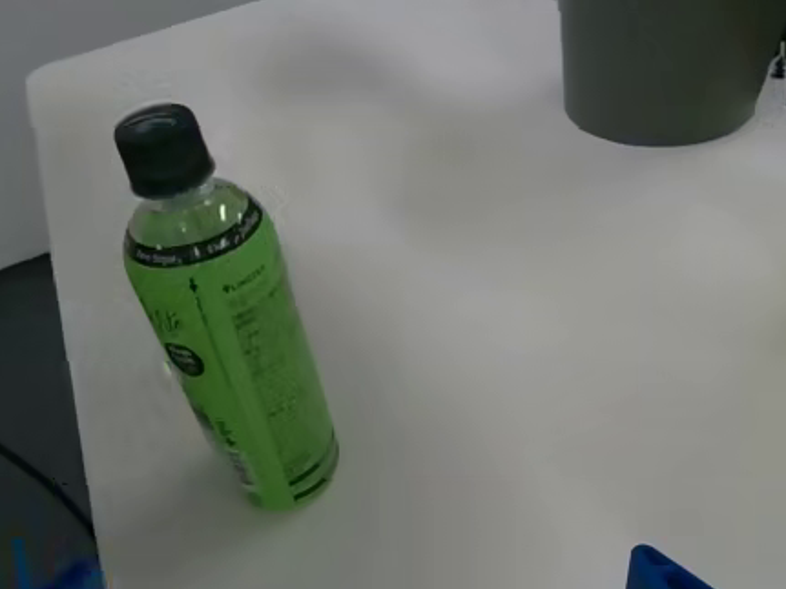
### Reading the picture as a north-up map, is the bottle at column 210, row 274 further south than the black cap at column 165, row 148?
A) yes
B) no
A

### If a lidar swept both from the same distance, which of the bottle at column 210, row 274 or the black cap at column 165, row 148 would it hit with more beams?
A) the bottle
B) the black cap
A

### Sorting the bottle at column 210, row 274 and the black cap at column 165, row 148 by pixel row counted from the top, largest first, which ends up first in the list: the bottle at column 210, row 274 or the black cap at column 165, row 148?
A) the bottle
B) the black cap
A

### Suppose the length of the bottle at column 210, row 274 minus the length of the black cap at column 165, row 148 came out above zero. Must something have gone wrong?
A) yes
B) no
B

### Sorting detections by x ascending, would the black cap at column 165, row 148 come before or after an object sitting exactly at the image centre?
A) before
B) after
A

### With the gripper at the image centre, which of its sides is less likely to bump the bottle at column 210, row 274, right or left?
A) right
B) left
A

